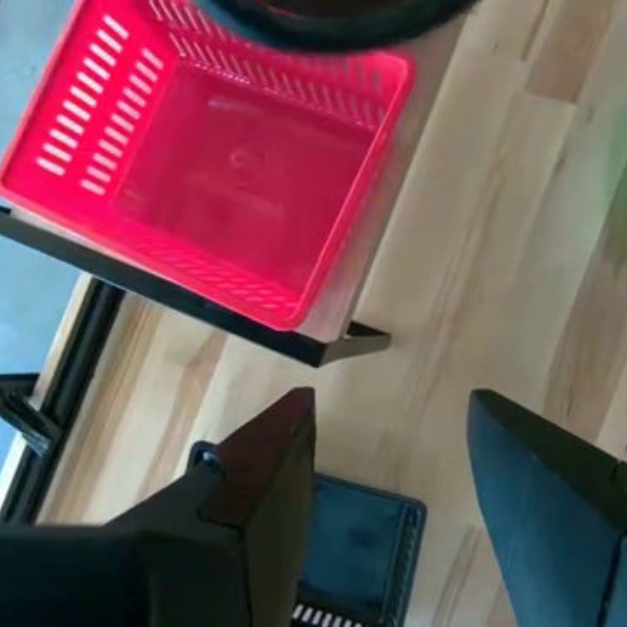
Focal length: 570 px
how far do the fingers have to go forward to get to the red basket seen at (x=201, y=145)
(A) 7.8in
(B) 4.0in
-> (A) 7.8in
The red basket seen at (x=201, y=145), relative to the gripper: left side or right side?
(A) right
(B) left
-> (B) left
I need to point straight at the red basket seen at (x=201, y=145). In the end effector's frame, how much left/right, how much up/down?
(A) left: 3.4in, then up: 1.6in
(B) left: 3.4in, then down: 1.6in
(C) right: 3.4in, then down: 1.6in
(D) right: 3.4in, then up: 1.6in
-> (A) left: 3.4in, then up: 1.6in
